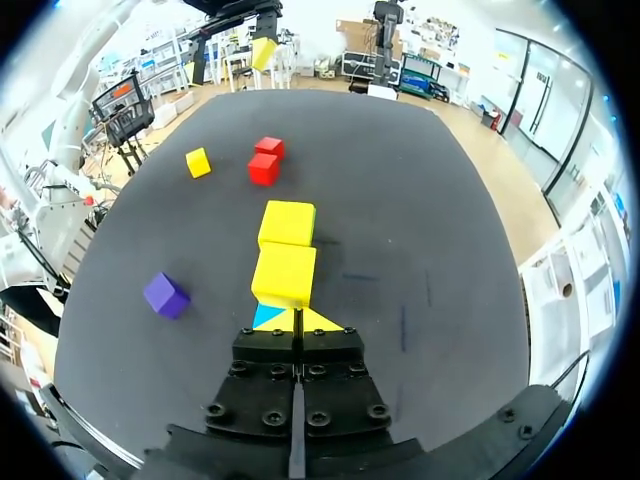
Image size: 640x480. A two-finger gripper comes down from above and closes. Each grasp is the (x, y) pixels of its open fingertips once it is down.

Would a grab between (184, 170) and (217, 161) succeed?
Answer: Yes

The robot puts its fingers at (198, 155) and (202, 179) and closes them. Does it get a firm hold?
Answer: Yes

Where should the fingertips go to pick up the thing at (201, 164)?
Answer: [[185, 173], [215, 160]]

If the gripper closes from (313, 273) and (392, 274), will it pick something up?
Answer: No

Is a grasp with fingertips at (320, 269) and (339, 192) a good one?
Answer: No

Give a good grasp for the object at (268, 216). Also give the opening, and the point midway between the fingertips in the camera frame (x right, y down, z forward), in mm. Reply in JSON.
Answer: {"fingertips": [[249, 265], [329, 267]], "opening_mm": 55, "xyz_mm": [-12, 22, 141]}

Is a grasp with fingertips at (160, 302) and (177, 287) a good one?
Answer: No

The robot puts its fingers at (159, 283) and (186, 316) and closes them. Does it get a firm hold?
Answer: Yes

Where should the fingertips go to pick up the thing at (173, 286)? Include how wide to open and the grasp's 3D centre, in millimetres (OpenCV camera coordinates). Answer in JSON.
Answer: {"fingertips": [[152, 311], [186, 278]], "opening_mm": 55, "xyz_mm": [-140, 64, 175]}

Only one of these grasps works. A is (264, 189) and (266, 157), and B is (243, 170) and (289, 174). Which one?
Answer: B

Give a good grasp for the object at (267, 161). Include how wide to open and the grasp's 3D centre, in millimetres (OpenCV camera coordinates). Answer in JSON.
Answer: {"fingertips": [[246, 173], [284, 174]], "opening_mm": 53, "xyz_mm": [-55, -80, 272]}

